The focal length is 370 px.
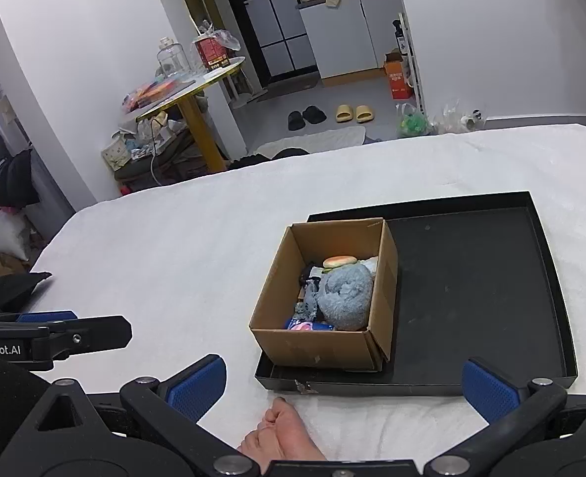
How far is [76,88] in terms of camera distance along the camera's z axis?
4.983ft

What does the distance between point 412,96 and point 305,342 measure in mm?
2104

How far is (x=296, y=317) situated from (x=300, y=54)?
318.6 centimetres

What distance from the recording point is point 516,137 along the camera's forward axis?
28.22 inches

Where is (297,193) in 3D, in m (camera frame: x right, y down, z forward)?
(0.009, -0.100, 0.831)

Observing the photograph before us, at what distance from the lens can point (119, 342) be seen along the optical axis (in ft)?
0.583

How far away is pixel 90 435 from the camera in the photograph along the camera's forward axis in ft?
0.207

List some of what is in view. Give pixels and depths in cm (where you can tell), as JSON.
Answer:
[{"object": "shallow black tray", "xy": [481, 289], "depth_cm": 45.6}, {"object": "cardboard box", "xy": [327, 344], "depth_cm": 40.3}, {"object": "rolled grey-blue towel", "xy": [347, 297], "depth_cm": 44.9}, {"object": "dark patterned cloth", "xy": [308, 304], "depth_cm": 50.0}, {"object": "white bedcover", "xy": [174, 250], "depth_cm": 83.7}, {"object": "yellow-legged table", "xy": [189, 102]}]

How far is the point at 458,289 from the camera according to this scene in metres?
0.473

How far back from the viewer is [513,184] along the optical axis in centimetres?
60.0

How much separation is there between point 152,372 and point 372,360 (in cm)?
37.9

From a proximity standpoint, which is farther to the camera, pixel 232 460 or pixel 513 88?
pixel 513 88

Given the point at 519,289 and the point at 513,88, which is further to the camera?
the point at 513,88

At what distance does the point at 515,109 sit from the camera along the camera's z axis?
147.8 cm

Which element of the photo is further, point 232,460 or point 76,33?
point 76,33

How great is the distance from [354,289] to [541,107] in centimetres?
163.7

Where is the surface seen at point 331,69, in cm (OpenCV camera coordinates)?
(27.0, -134.1, 271.9)

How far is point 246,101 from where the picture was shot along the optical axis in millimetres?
3253
